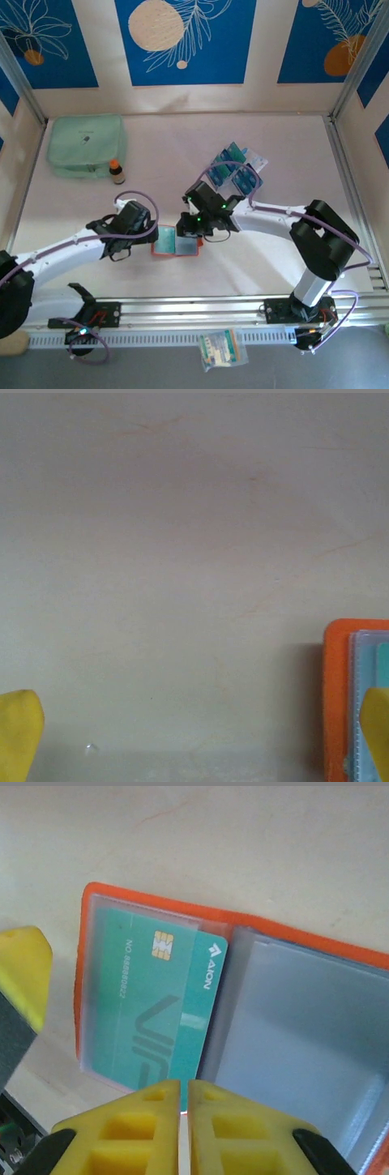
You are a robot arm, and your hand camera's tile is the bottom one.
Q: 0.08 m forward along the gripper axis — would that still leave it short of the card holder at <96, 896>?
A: Yes.
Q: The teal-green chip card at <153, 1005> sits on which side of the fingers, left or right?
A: left
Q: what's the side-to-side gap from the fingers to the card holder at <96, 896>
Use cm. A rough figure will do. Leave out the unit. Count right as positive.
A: -5
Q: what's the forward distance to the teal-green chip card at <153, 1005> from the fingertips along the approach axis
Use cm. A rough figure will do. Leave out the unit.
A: 6
